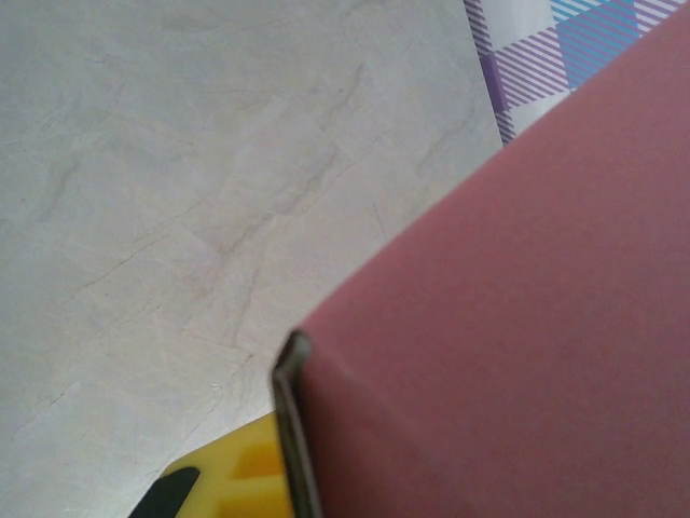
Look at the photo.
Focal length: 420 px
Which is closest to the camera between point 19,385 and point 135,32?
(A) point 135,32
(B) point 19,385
(B) point 19,385
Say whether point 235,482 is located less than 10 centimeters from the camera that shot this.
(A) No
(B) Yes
(B) Yes
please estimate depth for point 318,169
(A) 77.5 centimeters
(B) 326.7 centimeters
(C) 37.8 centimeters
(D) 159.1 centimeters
(C) 37.8 centimeters
